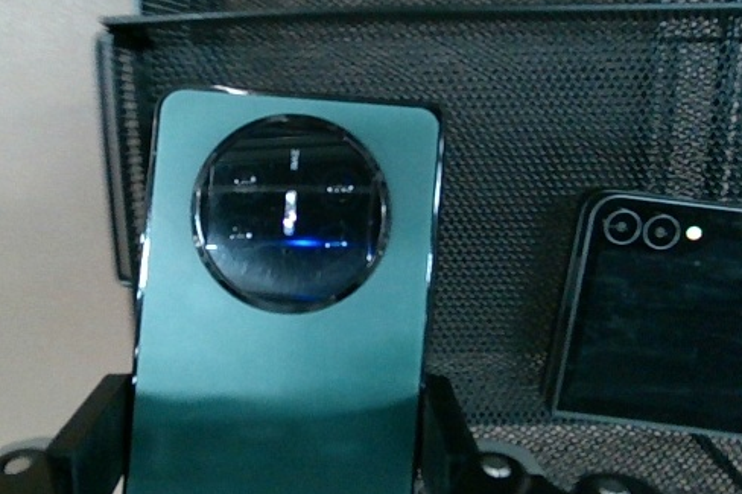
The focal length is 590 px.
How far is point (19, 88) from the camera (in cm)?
33.2
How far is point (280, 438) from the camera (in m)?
0.14
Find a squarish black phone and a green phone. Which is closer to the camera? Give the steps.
Squarish black phone: at (672, 319), depth ~ 20.1 cm
Green phone: at (285, 333), depth ~ 13.7 cm
Comparison: 13.7 < 20.1
Closer to the camera: green phone
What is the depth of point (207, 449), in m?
0.14
